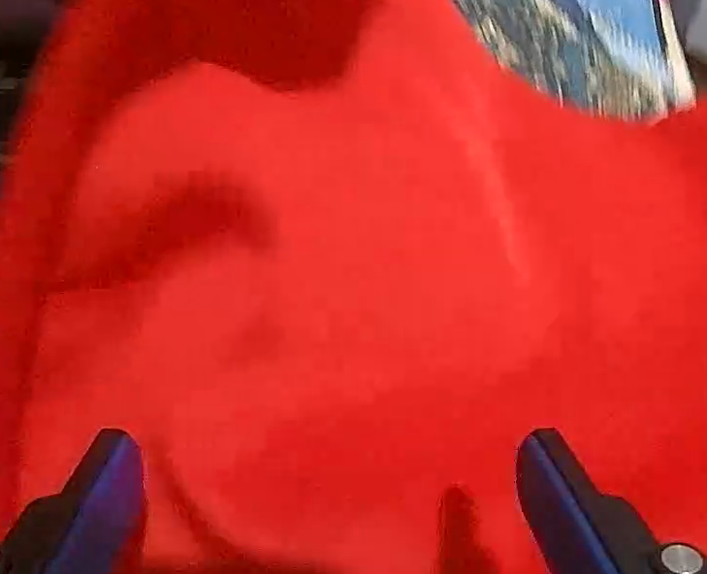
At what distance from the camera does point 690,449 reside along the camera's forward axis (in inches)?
7.26

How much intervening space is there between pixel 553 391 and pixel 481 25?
194mm

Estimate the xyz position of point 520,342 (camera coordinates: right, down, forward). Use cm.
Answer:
(5.7, 1.9, 19.7)

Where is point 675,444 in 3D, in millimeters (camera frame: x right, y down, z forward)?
(116, 56, 186)

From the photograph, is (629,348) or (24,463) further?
(629,348)

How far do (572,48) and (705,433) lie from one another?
0.727ft

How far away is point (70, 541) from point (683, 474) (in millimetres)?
191

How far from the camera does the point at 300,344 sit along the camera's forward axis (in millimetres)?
171

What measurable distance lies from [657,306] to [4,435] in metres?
0.230

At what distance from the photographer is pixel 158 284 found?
0.534 feet

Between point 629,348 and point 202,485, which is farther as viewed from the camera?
point 629,348

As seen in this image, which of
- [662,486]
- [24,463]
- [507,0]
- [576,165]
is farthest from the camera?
[507,0]

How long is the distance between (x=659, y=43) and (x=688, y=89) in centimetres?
6.6

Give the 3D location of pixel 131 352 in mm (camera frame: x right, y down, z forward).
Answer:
(-62, 18, 158)

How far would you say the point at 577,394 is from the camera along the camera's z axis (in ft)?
0.637

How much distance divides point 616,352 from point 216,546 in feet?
0.498

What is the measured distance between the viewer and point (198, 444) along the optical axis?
0.156 meters

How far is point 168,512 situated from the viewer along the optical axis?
0.491 ft

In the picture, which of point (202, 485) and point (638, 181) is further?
point (638, 181)

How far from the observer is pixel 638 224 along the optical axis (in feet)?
0.758

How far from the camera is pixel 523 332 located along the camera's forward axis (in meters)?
0.199

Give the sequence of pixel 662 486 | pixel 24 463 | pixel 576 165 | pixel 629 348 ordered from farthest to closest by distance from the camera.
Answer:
pixel 576 165 → pixel 629 348 → pixel 662 486 → pixel 24 463

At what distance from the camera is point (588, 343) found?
20.4 centimetres
